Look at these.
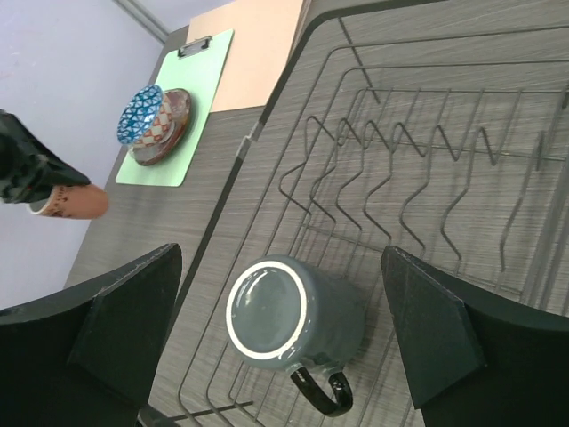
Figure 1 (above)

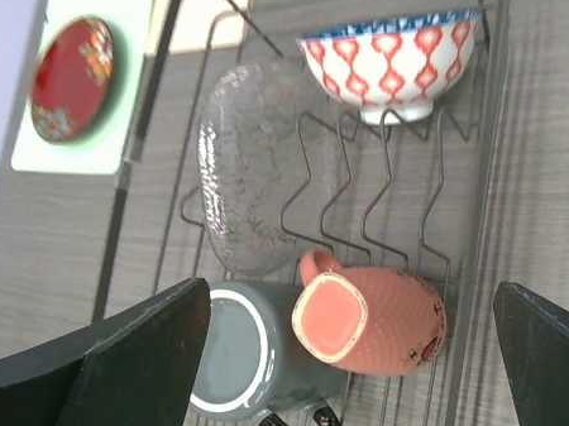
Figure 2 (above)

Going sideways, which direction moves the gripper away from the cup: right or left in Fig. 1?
Right
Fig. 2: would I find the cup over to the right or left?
Right
